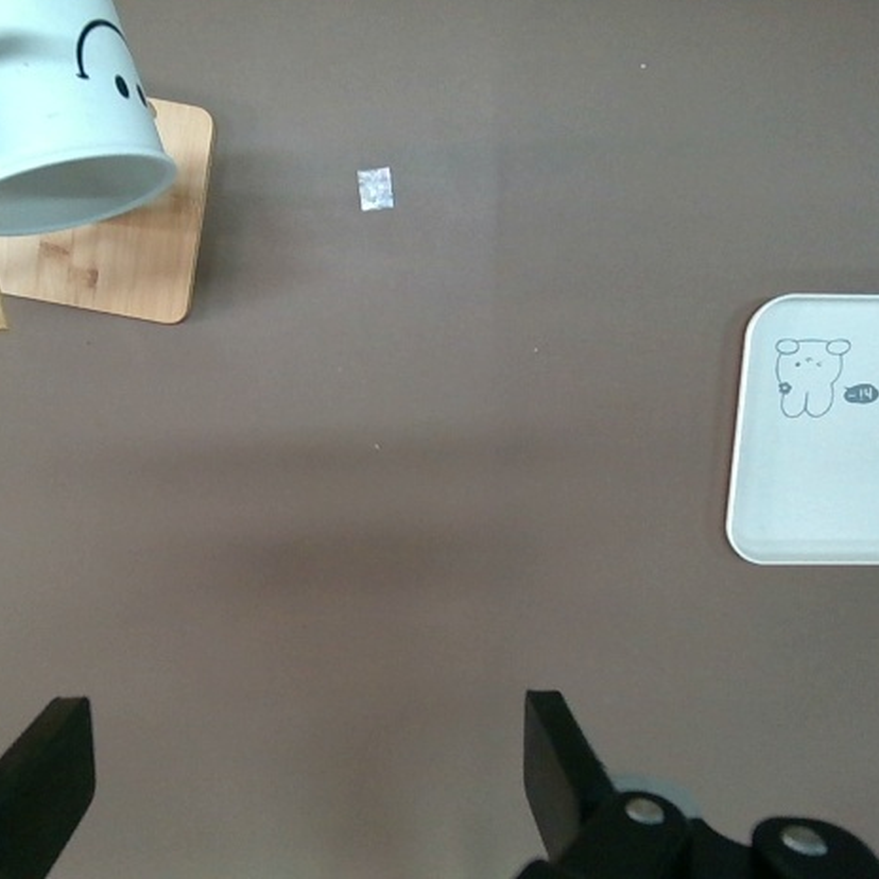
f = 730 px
Q1. Which way and how far, horizontally and vertically, to line the fingers up with the cup at 33,104 (centimeters)? Answer in a sentence.
A1. To line the gripper up with the cup at 33,104, it should move 11.3cm to the left and 17.6cm up.

